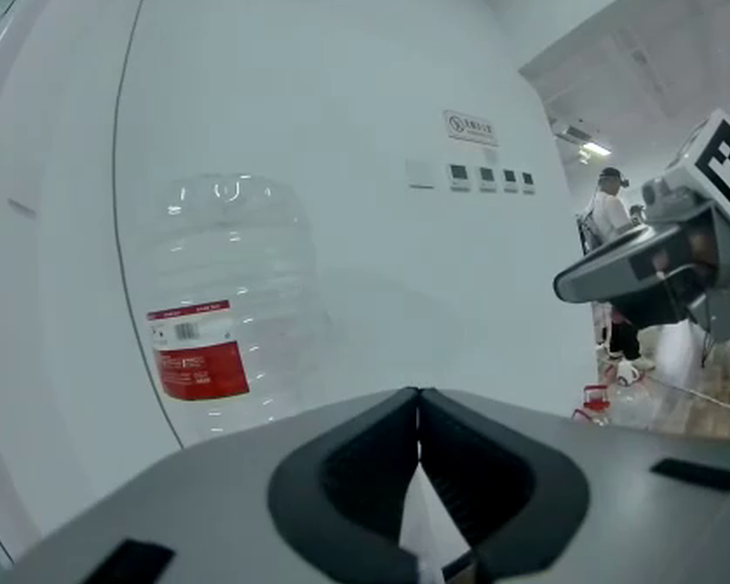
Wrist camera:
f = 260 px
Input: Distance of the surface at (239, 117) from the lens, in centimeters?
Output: Approximately 54.8 centimeters.
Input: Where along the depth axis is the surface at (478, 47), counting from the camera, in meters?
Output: Approximately 0.860 meters.
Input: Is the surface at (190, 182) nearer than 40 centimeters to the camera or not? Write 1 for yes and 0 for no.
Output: 1
